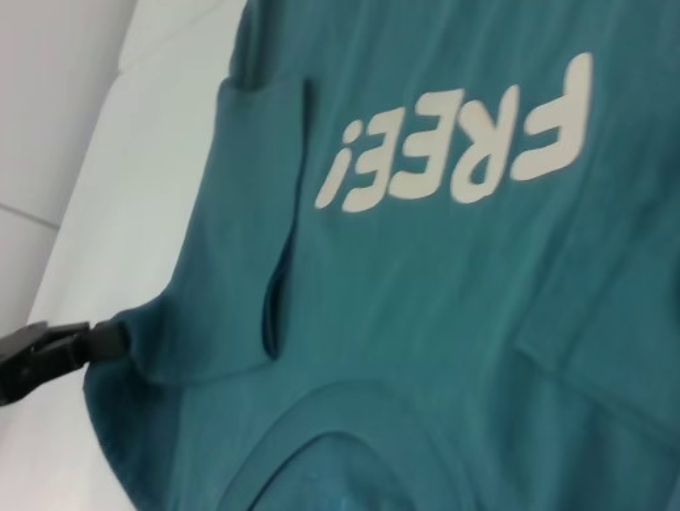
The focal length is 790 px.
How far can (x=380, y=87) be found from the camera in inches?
16.75

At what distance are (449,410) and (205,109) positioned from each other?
41.1cm

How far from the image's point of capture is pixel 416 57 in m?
0.405

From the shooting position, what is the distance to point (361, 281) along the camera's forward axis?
376mm

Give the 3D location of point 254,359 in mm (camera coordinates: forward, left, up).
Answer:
(427, 46, -56)

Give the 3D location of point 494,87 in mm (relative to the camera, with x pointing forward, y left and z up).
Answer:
(345, -67, 73)

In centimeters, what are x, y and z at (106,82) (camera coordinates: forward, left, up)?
(96.6, 27.5, 20.5)

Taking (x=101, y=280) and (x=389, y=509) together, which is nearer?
(x=389, y=509)

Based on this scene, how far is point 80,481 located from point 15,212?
421 mm

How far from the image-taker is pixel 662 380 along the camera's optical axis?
231 mm

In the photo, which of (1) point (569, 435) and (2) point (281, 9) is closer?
(1) point (569, 435)

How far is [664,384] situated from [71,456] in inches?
19.68

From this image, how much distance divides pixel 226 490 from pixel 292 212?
15.3 cm

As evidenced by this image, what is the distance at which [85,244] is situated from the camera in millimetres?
781

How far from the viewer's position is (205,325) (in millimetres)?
483

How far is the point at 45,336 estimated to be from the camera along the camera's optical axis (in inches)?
19.30

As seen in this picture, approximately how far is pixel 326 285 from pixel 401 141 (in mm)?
81

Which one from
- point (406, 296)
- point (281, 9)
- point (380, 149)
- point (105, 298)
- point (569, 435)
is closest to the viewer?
point (569, 435)

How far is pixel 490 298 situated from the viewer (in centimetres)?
30.1

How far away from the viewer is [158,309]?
523mm

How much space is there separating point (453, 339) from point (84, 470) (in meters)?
0.378

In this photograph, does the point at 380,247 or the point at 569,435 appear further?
the point at 380,247

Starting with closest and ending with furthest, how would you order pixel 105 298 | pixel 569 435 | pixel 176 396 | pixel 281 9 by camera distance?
pixel 569 435, pixel 176 396, pixel 281 9, pixel 105 298
